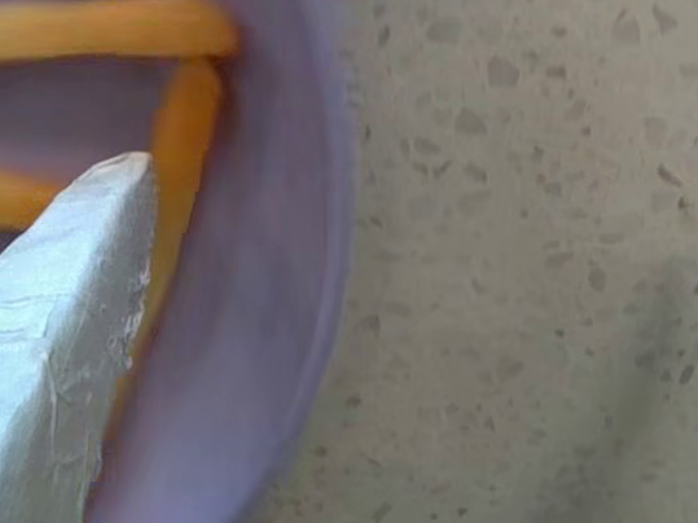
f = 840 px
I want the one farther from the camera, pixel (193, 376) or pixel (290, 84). Pixel (193, 376).
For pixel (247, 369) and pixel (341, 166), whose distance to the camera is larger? Pixel (247, 369).
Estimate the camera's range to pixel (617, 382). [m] 0.151 m.
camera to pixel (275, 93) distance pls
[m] 0.131 m.
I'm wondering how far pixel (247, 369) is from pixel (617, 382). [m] 0.067 m.
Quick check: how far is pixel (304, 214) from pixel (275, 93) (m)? 0.021 m.
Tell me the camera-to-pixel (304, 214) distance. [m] 0.140 m.
